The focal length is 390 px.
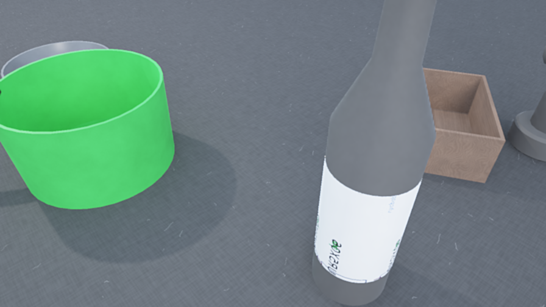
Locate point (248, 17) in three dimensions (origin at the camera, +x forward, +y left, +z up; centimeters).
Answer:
(95.8, 6.1, 33.8)

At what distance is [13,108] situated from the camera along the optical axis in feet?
1.62

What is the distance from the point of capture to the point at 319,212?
341 millimetres

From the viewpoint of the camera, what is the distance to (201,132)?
0.59 metres

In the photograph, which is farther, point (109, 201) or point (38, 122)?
point (38, 122)

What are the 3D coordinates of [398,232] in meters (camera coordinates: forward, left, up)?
(0.315, -0.103, -0.065)

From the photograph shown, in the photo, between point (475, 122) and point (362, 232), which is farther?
point (475, 122)

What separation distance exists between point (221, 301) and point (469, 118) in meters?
0.48

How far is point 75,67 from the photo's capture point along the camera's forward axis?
0.55 meters

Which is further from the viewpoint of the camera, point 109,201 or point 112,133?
point 109,201

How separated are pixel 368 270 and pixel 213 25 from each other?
74.3 centimetres

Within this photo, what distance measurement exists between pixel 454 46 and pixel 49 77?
2.530 ft

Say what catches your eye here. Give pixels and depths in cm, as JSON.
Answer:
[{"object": "pot", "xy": [95, 150], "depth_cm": 41.8}]

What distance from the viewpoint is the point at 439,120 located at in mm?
610

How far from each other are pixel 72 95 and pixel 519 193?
62.6cm

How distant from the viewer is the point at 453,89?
609mm

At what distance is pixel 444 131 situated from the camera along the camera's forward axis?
0.47 meters

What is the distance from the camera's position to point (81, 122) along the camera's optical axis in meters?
0.59
